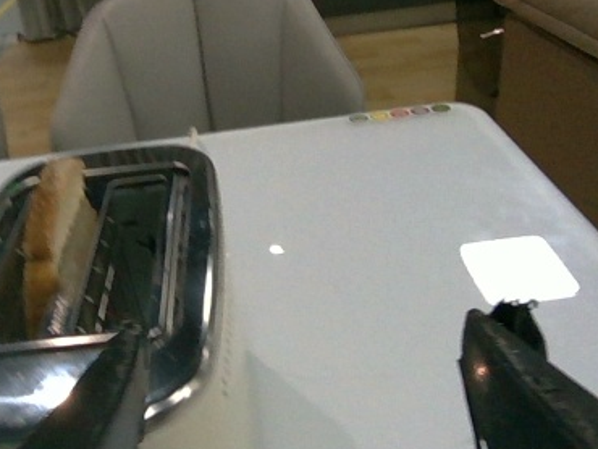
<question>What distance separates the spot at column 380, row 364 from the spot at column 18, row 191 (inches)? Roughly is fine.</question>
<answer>12 inches</answer>
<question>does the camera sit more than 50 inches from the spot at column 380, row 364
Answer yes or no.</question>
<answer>No</answer>
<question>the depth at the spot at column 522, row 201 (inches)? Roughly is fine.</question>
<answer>28 inches</answer>
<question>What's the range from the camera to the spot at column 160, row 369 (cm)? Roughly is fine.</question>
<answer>27 centimeters</answer>
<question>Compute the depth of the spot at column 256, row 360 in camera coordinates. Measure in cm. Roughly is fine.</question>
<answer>54 centimeters</answer>
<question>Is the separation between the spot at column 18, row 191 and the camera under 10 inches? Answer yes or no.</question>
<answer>No</answer>
